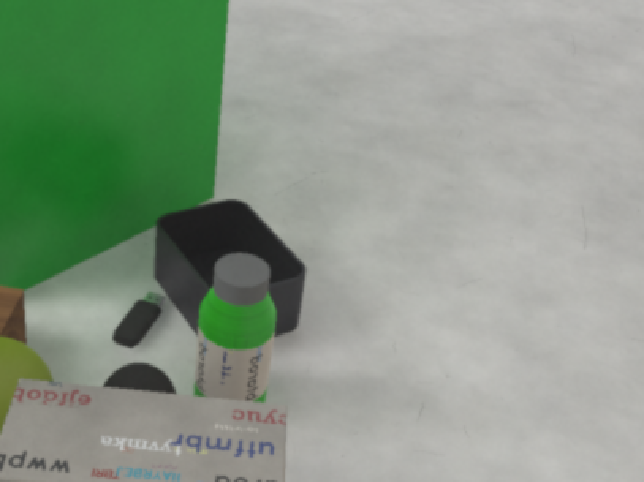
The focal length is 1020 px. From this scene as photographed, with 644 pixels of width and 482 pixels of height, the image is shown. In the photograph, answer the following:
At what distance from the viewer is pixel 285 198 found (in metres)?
0.78

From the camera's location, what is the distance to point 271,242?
67.2 centimetres

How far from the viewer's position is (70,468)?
17.39 inches

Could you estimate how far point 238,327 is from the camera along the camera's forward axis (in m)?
0.55

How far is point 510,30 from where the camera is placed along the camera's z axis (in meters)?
1.10

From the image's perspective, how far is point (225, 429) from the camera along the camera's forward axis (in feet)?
1.55

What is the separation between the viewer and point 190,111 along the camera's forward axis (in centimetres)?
70.4

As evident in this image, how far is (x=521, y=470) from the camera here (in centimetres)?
58.7

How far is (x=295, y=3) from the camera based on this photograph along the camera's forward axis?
109.8cm
